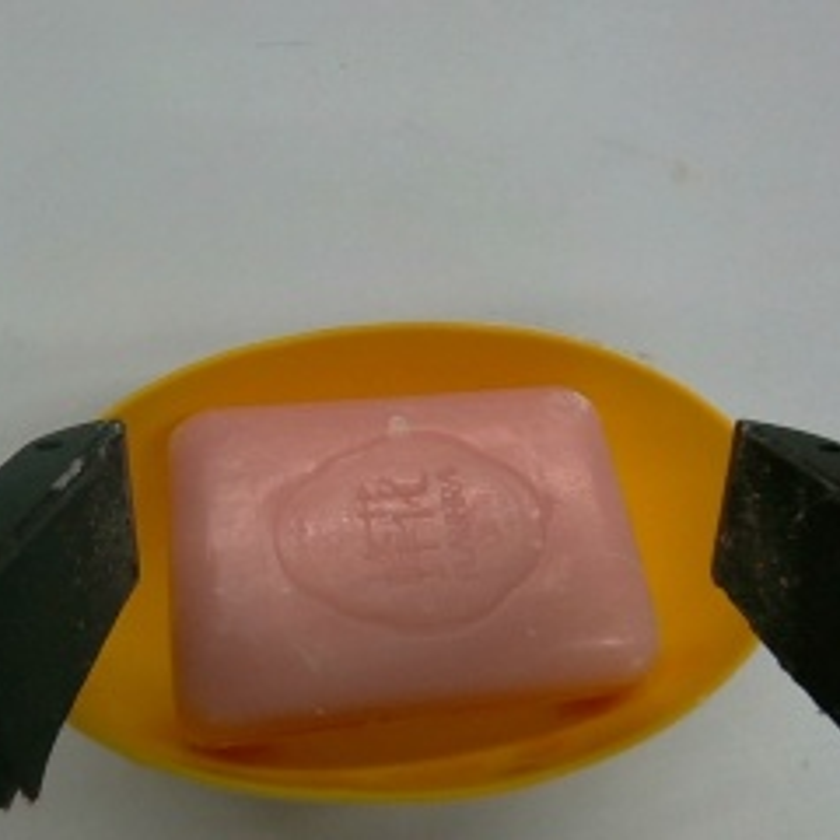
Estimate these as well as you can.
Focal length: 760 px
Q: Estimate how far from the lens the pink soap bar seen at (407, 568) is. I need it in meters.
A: 0.117 m
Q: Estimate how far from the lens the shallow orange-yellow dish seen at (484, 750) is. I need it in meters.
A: 0.117 m
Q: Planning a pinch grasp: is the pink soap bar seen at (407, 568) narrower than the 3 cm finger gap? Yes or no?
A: No
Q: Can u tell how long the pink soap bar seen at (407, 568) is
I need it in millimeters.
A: 73 mm
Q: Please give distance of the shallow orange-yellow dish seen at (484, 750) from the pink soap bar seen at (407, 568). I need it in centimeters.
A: 3.1 cm
